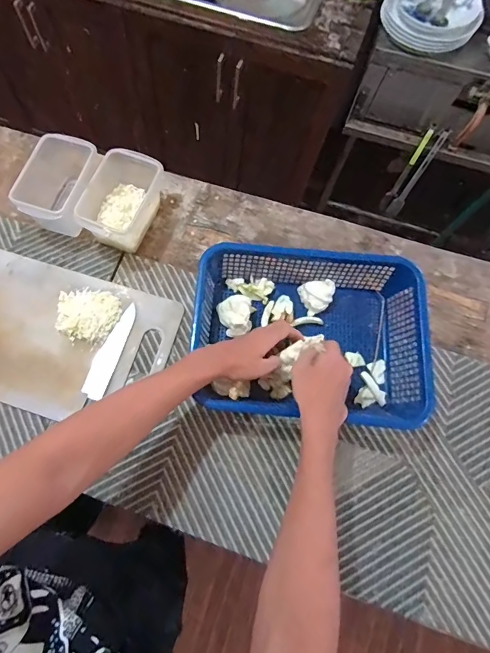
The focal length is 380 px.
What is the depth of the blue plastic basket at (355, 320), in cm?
59.2
